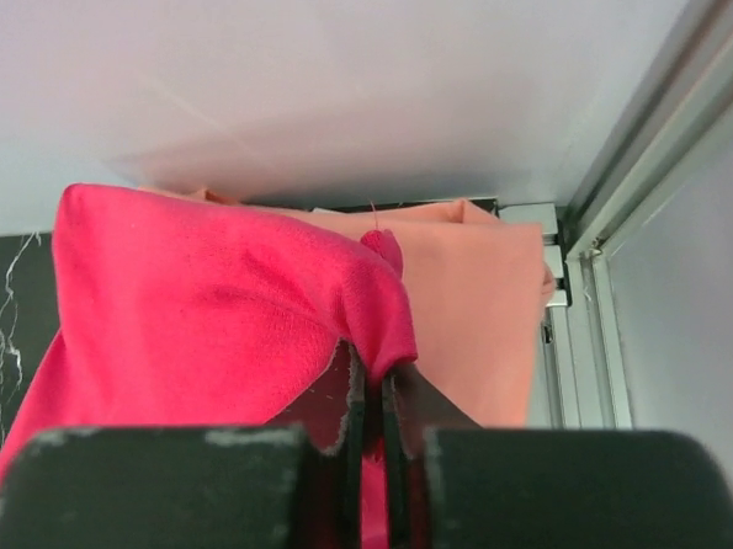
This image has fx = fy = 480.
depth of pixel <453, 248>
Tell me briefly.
The camera is 23.7 centimeters from pixel <453, 248>.
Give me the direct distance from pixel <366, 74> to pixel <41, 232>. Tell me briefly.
29.0 centimeters
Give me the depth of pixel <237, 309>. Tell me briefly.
Its depth is about 16.8 centimeters.
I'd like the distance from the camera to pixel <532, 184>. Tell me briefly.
Roughly 28.4 centimeters.
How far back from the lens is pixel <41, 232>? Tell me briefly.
About 35.3 centimeters.
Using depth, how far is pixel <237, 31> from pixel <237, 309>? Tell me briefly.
roughly 9.7 centimeters
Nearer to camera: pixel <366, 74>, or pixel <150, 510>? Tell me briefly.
It's pixel <150, 510>.
